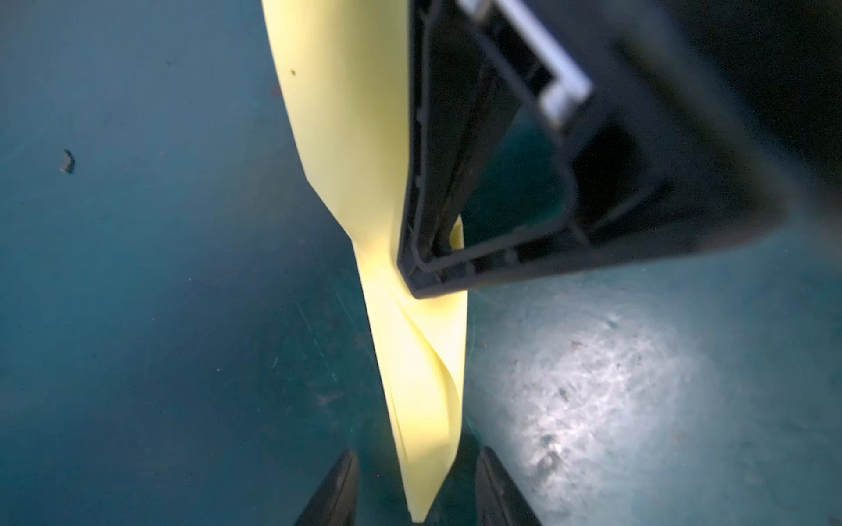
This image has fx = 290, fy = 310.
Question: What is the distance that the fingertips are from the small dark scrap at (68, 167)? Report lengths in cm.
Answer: 18 cm

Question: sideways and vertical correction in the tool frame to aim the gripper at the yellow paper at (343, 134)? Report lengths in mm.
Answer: left by 26 mm; up by 81 mm

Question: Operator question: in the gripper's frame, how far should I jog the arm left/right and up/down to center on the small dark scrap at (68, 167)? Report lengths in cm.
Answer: left by 15 cm; up by 7 cm

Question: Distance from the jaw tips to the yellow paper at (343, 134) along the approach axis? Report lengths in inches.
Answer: 2 in

